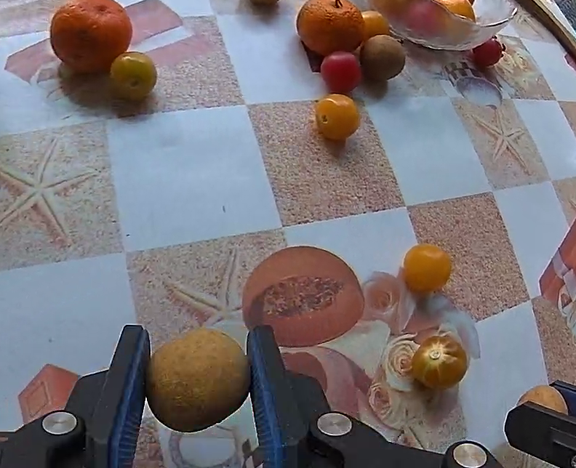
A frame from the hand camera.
the checkered tablecloth at (195, 192) camera range = 183 mm
distance the wooden strip at (558, 18) to the tan round fruit at (198, 389) = 482 mm
the tan round fruit at (198, 389) range from camera = 101 mm
estimated depth of the surface at (430, 2) = 213 mm
more distant: the surface at (9, 14) or the wooden strip at (558, 18) = the wooden strip at (558, 18)
